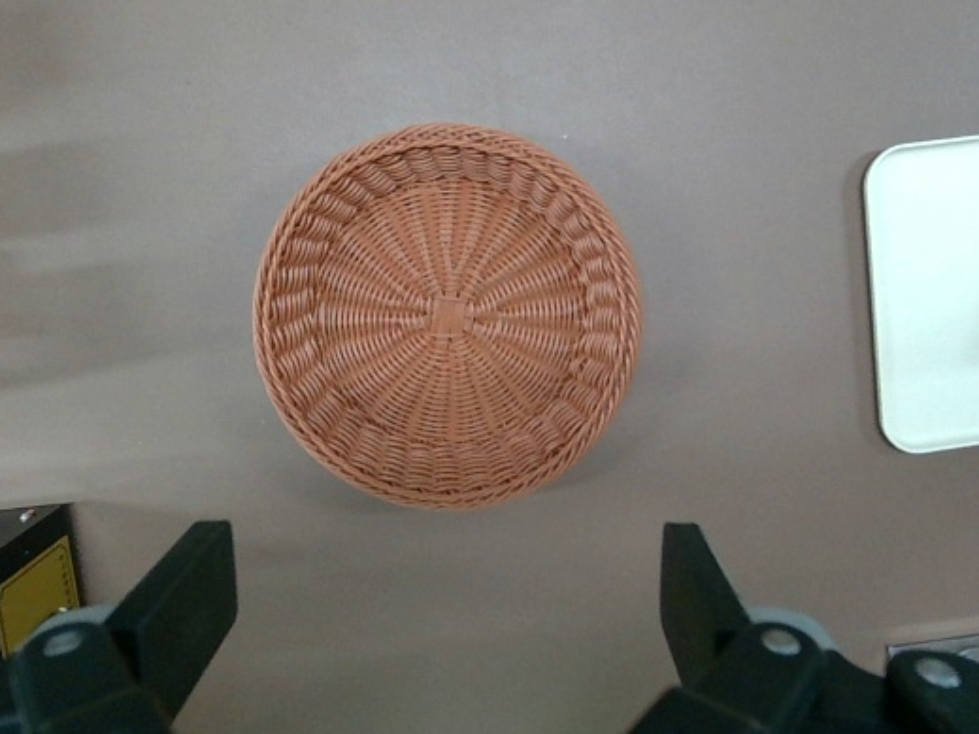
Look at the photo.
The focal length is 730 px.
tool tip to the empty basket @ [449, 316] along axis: 43.3 cm.
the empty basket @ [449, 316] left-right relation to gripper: Left.
